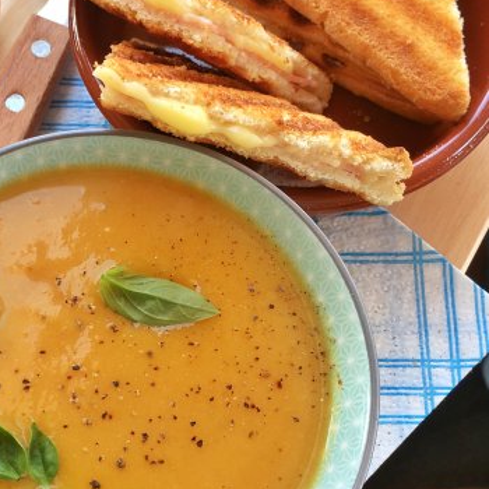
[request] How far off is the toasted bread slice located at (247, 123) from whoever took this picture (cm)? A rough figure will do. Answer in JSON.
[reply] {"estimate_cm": 41}
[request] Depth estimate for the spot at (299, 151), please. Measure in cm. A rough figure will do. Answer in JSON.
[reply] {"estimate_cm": 41}
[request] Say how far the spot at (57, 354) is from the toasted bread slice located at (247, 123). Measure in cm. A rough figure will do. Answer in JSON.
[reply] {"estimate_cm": 9}
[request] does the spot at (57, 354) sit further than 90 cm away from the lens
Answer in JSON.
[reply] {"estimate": false}
